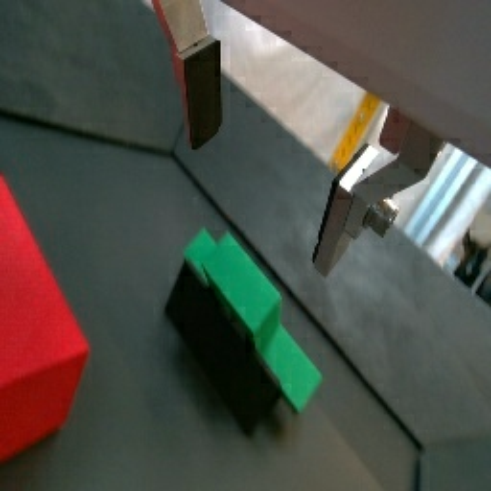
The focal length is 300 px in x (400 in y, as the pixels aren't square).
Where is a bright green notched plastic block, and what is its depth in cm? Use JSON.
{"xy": [223, 267], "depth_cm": 24.0}
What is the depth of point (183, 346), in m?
0.28
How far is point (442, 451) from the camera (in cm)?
36.4
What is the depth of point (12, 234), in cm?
18.1
